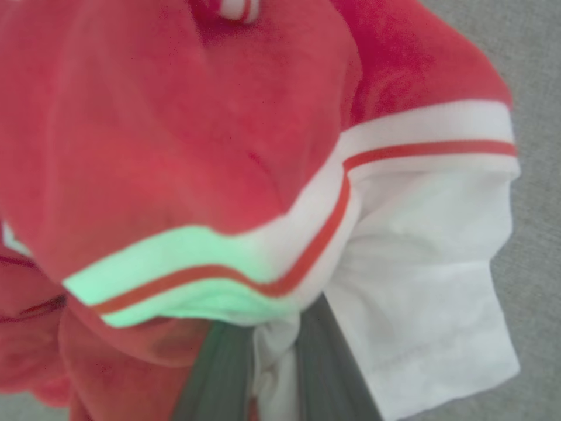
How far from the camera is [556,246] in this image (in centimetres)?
10.7

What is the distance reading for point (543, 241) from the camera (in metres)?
0.108

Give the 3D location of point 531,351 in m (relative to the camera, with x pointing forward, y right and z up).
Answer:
(0.105, 0.094, -0.053)

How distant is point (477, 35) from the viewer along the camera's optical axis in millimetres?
119

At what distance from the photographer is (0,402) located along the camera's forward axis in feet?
0.420

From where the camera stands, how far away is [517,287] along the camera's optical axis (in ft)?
0.352

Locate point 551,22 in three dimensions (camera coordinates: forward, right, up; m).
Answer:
(0.117, 0.119, 0.083)

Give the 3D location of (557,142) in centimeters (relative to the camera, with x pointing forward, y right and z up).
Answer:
(11.1, 11.1, 2.7)

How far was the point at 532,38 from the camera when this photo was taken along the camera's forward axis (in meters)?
0.117

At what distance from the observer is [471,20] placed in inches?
4.72

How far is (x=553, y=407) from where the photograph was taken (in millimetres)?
103

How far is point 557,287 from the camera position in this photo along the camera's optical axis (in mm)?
106
